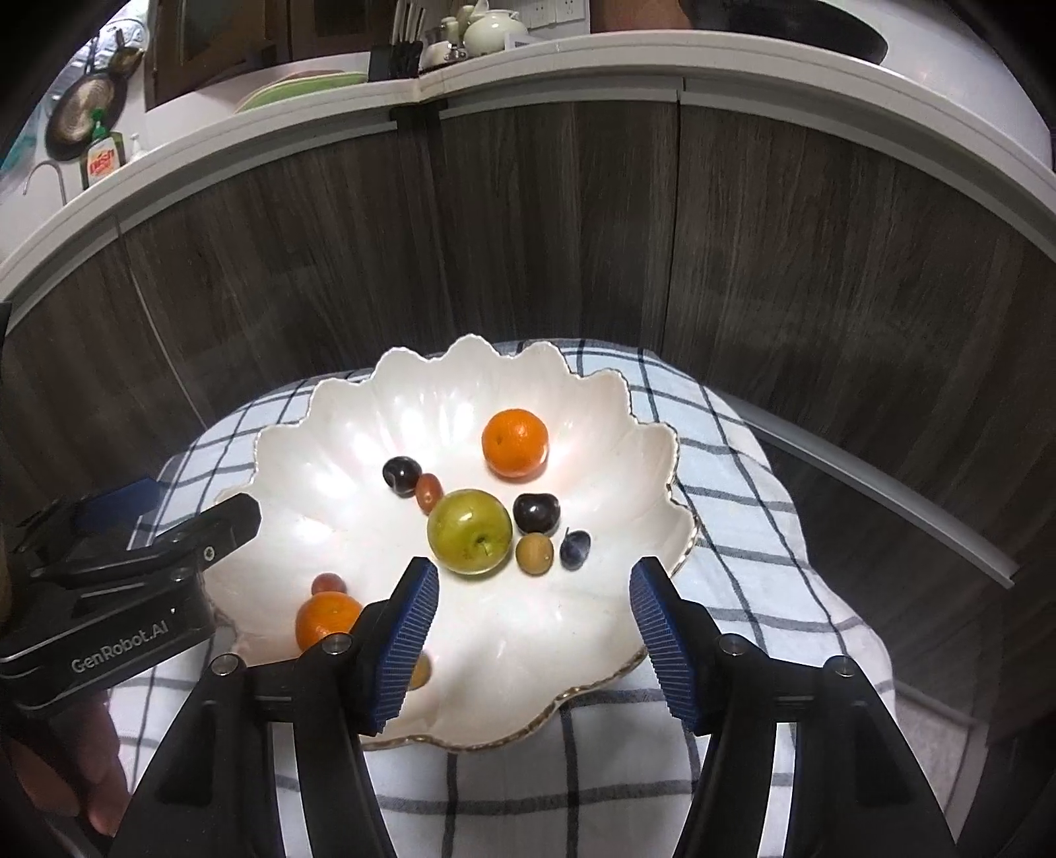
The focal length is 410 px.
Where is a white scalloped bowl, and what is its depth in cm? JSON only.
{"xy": [317, 423], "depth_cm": 27.8}
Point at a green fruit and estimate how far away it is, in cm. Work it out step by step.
Location: (469, 530)
Edge pixels: (469, 489), (469, 577)
Span in the image = 577 - 489 = 88 px
Physical span: about 4.9 cm
Depth = focal length * physical span / span in the image = 410 * 4.9 / 88 = 22.8 cm
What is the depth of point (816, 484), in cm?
39.2
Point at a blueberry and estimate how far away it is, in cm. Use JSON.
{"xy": [575, 548], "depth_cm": 22.5}
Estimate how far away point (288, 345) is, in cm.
46.5
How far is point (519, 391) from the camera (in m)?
0.302
